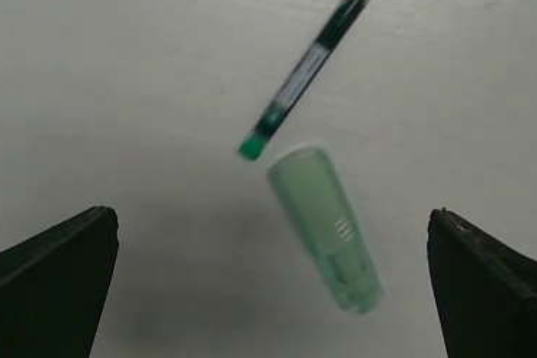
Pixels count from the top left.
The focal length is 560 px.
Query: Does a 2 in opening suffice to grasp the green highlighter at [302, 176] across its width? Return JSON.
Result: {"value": true}
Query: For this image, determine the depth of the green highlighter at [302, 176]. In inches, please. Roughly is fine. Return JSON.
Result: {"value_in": 10}
